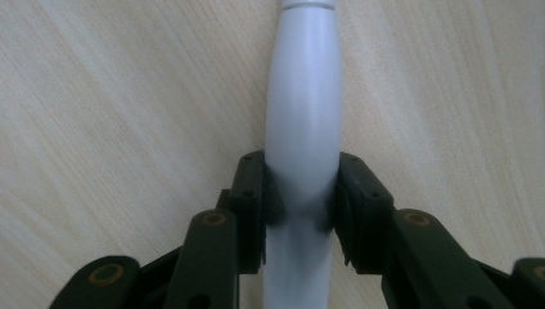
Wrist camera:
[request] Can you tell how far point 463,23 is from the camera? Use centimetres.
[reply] 10.3
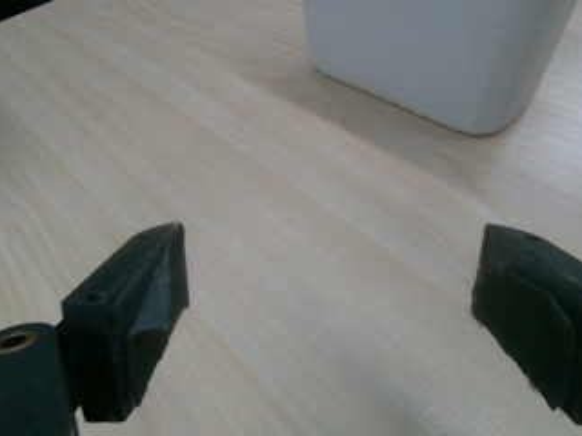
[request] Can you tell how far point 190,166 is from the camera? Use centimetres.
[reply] 23.6
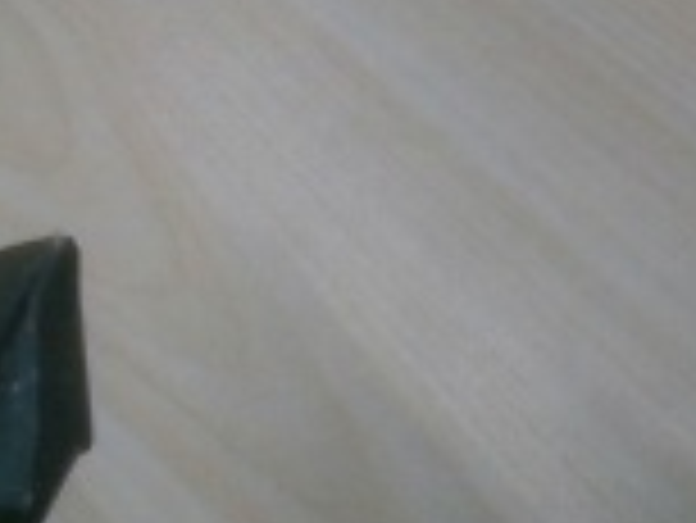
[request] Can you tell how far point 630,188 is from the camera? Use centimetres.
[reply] 14.8
